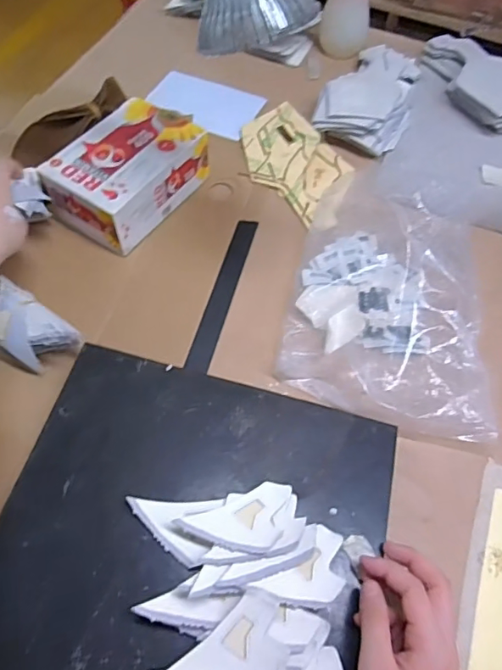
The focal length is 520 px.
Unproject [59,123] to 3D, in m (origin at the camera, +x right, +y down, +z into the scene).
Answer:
(-0.237, -0.262, 0.643)

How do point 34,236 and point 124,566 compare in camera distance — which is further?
point 34,236

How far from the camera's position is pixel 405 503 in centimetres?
45.1

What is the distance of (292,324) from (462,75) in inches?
18.29

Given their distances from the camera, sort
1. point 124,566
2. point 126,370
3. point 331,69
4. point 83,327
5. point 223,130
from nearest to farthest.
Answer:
point 124,566 < point 126,370 < point 83,327 < point 223,130 < point 331,69

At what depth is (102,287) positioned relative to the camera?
56.9 centimetres

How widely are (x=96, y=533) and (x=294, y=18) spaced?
1.299ft

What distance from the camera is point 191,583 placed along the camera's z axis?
0.36 metres

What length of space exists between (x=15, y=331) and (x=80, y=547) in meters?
0.20

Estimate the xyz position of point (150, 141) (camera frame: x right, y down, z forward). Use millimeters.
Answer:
(-109, -210, 563)

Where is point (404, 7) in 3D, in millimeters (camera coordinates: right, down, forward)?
(589, -1254, 1988)

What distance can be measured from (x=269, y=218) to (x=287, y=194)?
0.04 m

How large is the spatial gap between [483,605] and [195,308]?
1.223ft

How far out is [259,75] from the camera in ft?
2.47

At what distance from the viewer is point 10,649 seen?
359 millimetres

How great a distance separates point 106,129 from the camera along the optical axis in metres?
0.57

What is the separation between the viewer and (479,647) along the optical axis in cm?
39.1

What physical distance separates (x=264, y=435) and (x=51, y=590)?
19.9cm

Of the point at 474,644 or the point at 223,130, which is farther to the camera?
the point at 223,130

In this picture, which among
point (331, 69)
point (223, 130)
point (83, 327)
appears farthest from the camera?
point (331, 69)

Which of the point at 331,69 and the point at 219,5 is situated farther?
the point at 331,69

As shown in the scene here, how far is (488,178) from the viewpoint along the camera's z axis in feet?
2.15

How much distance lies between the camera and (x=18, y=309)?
1.551 feet
